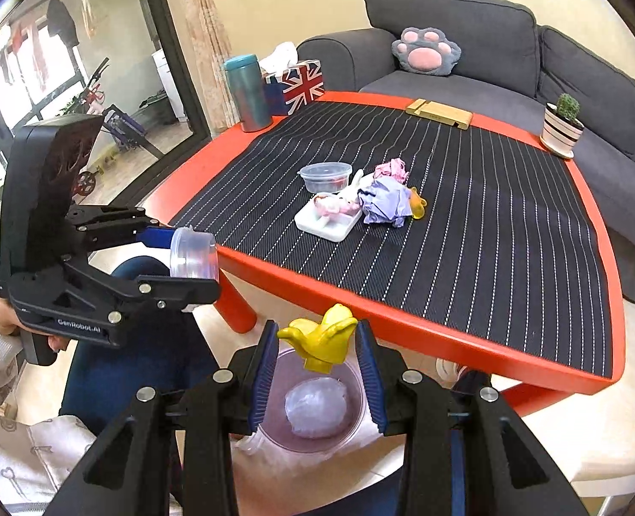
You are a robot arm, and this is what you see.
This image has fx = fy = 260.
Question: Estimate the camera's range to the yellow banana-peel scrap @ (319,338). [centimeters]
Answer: The depth is 11.8 centimeters.

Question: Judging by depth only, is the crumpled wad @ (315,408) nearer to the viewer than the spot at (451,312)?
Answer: no

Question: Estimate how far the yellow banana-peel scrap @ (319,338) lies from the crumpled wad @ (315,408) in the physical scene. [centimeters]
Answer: 52.1 centimeters

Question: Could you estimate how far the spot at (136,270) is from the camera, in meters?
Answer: Depth: 0.278 meters.

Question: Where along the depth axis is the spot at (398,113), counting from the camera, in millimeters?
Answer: Maybe 452 millimeters.

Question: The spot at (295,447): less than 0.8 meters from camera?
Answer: yes

